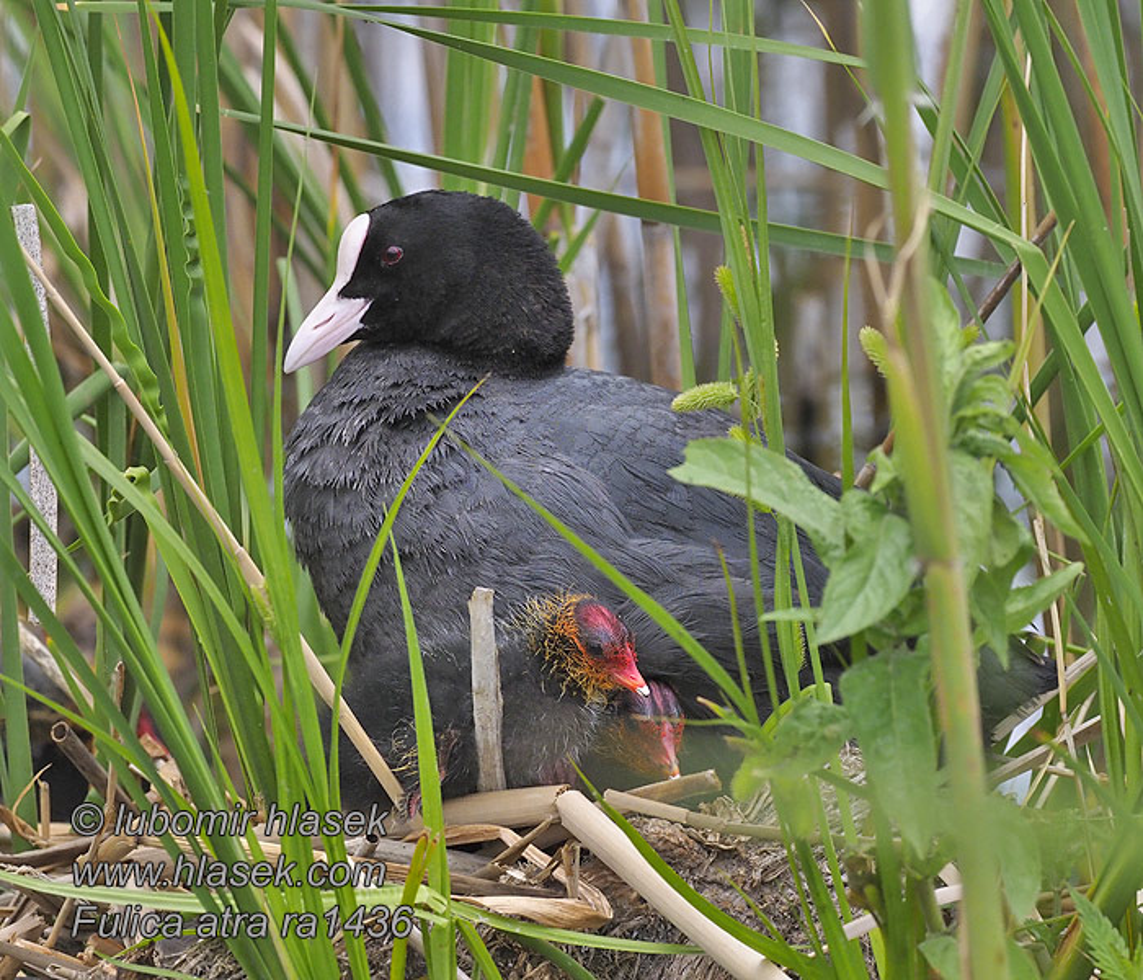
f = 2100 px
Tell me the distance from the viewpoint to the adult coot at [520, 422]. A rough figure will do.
Roughly 74 cm.
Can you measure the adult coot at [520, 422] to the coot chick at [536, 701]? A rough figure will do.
Roughly 12 cm.
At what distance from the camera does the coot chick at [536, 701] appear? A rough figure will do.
Roughly 66 cm.
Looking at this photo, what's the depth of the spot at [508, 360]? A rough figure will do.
Roughly 79 cm.
